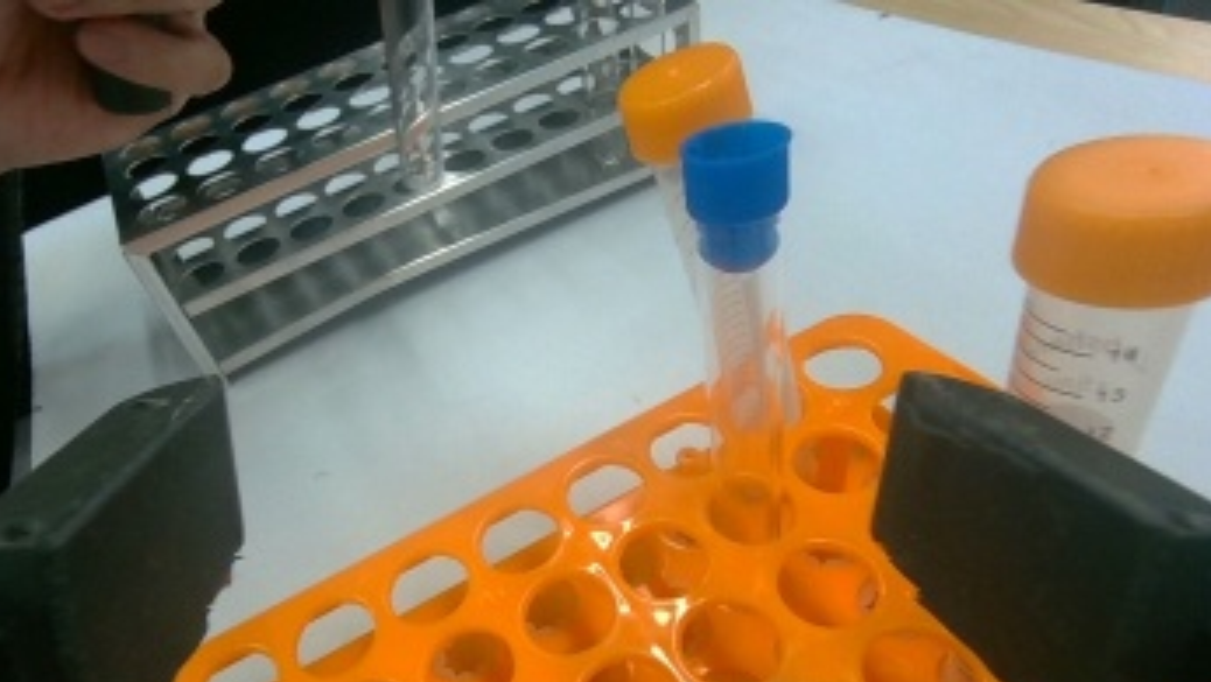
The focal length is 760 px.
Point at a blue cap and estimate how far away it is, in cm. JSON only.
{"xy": [733, 155], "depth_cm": 11.6}
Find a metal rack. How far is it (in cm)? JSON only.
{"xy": [274, 222], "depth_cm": 31.5}
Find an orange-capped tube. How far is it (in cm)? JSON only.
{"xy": [1128, 236], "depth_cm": 7.9}
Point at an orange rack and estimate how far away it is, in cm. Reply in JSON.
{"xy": [610, 669], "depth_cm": 14.4}
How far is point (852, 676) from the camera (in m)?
0.132
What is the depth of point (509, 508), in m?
0.177
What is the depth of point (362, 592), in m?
0.168
